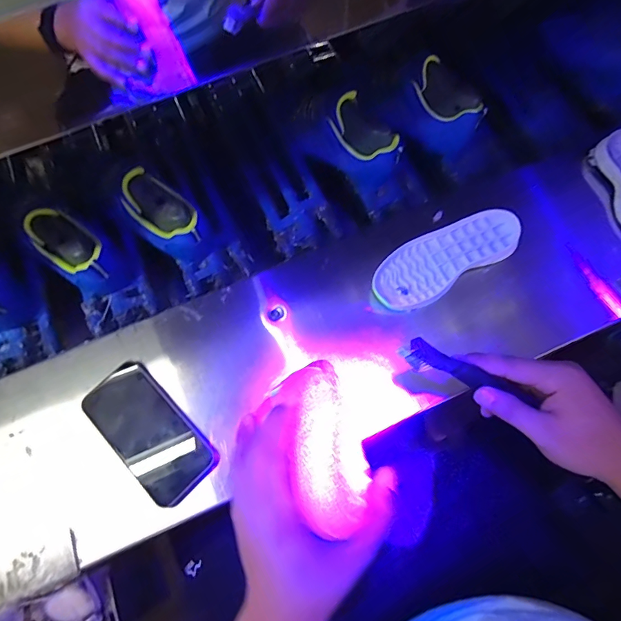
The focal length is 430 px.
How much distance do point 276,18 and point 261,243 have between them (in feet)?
0.999

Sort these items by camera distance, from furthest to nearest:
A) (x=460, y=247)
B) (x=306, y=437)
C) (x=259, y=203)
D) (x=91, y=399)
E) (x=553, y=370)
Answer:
(x=259, y=203) → (x=460, y=247) → (x=91, y=399) → (x=553, y=370) → (x=306, y=437)

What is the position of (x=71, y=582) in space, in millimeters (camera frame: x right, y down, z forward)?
(-256, 292, 457)

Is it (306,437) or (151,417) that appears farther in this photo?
(151,417)

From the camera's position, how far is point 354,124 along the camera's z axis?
1.894ft

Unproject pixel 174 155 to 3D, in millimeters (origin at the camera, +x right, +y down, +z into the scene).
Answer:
(-217, -248, 683)

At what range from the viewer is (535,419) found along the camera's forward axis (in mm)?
354

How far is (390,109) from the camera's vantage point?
0.630 meters

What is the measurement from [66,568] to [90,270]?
1.094 ft

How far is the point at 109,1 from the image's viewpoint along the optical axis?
0.488 m

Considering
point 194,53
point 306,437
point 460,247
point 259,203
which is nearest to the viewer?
point 306,437

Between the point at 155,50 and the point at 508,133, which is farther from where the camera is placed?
the point at 508,133

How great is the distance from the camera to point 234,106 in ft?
2.364

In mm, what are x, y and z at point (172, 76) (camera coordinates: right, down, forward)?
(-180, -305, 555)

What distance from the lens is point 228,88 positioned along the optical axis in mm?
730

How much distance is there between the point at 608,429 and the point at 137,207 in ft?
1.835

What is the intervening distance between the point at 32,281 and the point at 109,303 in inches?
4.94

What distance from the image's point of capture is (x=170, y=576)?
63.5 cm

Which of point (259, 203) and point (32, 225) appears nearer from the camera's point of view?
point (32, 225)

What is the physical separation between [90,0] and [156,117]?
20.9 cm

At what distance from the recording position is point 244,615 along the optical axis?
307 mm

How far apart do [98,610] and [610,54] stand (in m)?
1.098

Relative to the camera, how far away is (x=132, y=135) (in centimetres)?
68.5
